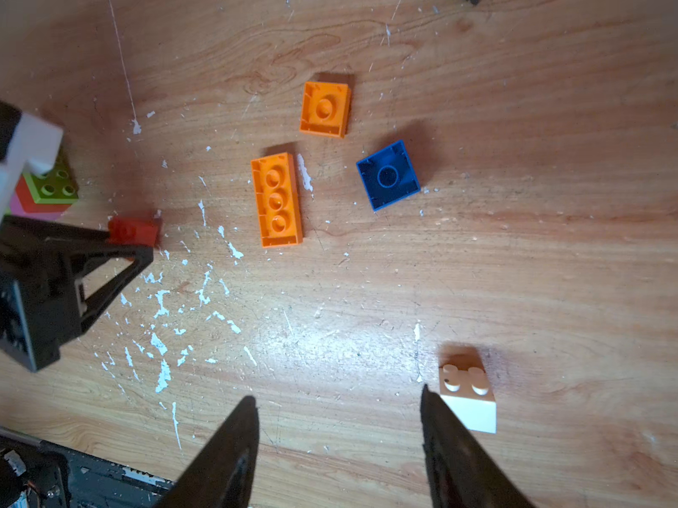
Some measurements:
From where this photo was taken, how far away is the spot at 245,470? 8.4cm from the camera.
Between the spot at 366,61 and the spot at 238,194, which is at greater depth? Probably the spot at 238,194.
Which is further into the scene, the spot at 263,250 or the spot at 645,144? The spot at 263,250 is the farther one.
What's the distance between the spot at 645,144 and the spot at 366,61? I'd say 17.1cm.
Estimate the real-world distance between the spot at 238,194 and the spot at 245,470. Estimated: 19.7cm.
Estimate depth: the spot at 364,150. 20.3cm.
